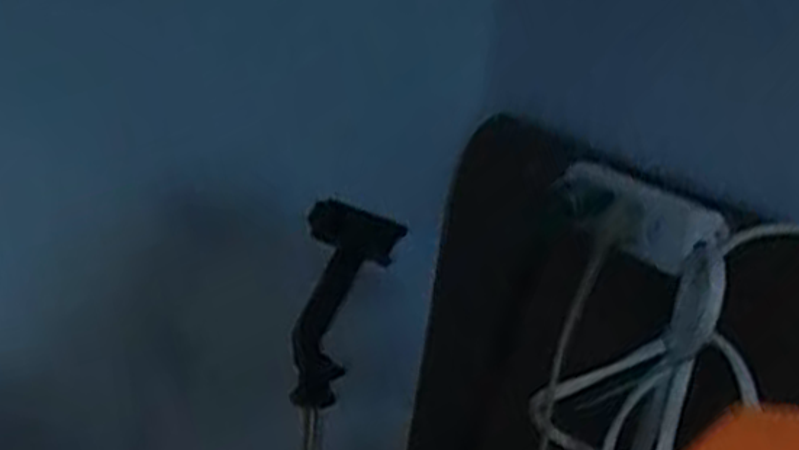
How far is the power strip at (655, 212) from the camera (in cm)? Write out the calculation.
Endpoints: (566, 170), (725, 237)
Real size ≈ 14.9 cm
Size in the image = sqrt((725 - 566)^2 + (237 - 170)^2) = 173 px
Focal length ≈ 1070 px
Distance = focal length * real size / size in the image = 1070 * 14.9 / 173 = 92.2 cm
